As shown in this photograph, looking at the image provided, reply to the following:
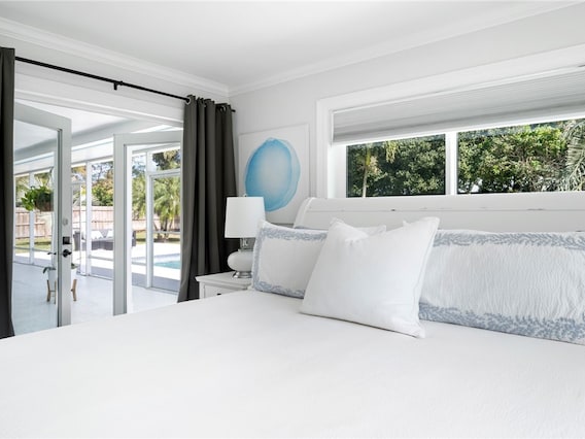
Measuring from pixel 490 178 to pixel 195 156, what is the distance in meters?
2.33

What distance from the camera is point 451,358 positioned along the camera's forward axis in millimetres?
1283

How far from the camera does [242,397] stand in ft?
3.33

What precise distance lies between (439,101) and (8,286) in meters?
2.93

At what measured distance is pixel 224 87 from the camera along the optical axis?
3.87m

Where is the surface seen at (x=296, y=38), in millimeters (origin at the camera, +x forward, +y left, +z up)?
(2821, -25, 1222)

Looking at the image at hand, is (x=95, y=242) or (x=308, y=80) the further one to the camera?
(x=95, y=242)

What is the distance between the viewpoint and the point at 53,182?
3.17 meters

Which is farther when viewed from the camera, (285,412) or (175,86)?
(175,86)

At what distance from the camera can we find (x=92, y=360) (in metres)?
1.29

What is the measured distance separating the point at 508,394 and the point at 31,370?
129cm

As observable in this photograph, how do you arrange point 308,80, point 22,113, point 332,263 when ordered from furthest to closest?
point 308,80, point 22,113, point 332,263

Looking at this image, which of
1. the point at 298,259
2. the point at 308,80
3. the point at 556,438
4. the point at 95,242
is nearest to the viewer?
the point at 556,438

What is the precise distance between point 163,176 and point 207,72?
1.81 m

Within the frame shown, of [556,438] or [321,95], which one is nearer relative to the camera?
[556,438]

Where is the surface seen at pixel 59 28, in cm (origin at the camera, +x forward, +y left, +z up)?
(270, 148, 122)

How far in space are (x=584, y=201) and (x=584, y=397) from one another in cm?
126

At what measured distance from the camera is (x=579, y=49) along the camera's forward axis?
218cm

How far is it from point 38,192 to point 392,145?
8.55ft

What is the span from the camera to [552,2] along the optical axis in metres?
2.23

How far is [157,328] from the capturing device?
5.50 feet

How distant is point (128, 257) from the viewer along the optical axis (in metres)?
3.99

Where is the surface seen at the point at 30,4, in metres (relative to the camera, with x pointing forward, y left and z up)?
(2.39, 1.48, 1.21)
